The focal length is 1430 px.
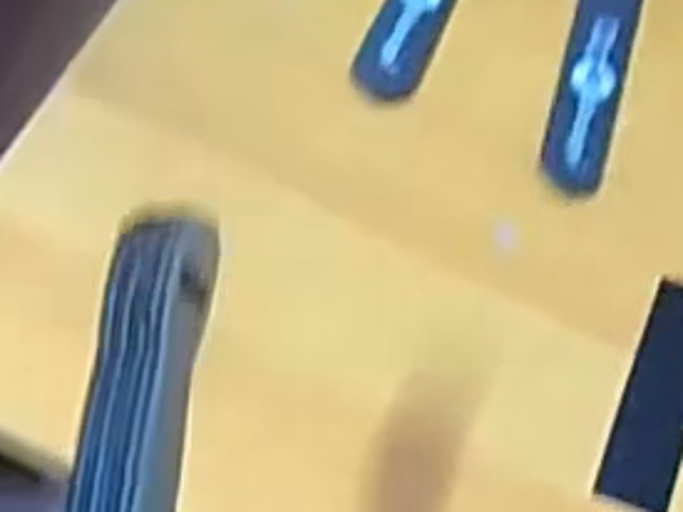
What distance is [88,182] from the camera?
390 mm

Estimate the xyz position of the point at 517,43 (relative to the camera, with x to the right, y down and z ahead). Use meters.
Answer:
(0.054, -0.065, 0.434)

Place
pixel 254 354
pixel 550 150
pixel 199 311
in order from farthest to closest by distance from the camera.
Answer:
pixel 550 150
pixel 254 354
pixel 199 311

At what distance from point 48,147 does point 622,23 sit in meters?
0.180

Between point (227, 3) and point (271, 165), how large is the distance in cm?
5.7

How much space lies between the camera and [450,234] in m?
0.402

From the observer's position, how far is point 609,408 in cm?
38.2

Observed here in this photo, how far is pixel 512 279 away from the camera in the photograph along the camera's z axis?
399mm

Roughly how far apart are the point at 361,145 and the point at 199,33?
0.059 m

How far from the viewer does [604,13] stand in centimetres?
44.3

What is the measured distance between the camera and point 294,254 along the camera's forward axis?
391mm

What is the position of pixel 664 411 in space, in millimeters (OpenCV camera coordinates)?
(85, 40, 384)

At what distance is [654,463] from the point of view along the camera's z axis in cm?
37.7

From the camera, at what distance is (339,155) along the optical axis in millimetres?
409

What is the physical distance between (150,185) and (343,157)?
5.7 cm

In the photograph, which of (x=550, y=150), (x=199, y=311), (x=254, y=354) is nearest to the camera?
(x=199, y=311)

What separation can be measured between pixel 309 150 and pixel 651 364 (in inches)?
4.37

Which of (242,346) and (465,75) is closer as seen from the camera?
(242,346)

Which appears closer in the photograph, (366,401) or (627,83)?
(366,401)

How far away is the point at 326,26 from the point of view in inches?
16.82

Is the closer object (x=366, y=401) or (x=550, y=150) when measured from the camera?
(x=366, y=401)

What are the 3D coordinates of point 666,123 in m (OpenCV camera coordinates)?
(0.096, -0.040, 0.426)

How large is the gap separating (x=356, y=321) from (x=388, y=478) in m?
0.044
